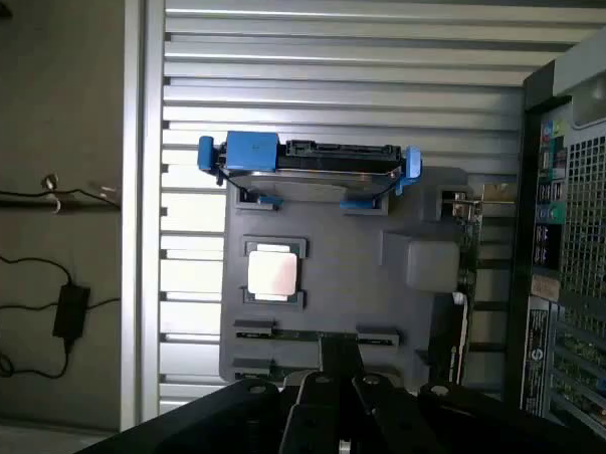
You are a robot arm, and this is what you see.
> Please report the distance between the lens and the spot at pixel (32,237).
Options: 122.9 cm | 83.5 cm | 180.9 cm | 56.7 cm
122.9 cm
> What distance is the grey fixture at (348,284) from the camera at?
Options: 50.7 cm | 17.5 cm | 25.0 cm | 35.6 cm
35.6 cm
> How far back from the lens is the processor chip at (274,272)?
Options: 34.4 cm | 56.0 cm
34.4 cm
